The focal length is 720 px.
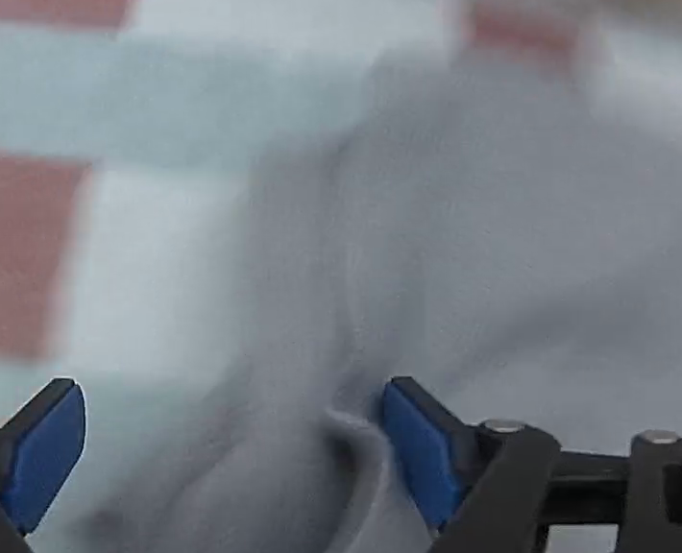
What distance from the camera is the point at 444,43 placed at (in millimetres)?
328

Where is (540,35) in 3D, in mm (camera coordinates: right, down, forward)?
(110, -125, 357)

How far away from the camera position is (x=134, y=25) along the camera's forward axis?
0.911ft

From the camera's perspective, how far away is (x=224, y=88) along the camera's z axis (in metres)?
0.273

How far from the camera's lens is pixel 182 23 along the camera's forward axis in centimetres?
28.6

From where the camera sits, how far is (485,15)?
35.2cm

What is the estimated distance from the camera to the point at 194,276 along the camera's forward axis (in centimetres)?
22.5

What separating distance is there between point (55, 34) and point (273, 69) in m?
0.091

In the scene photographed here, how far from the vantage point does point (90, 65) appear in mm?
260

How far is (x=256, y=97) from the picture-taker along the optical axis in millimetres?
275

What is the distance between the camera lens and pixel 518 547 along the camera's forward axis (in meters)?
0.077

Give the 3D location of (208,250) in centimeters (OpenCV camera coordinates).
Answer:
(-4.3, -0.9, 23.2)

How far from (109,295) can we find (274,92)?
0.112m

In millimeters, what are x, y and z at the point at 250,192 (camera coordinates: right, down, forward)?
(-31, -29, 246)
